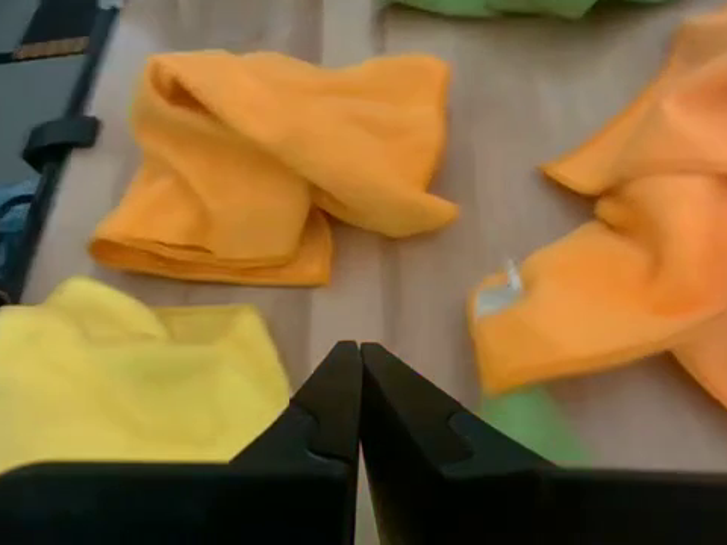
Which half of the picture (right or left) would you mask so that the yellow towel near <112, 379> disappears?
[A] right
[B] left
[B] left
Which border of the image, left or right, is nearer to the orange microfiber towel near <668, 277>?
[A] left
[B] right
[B] right
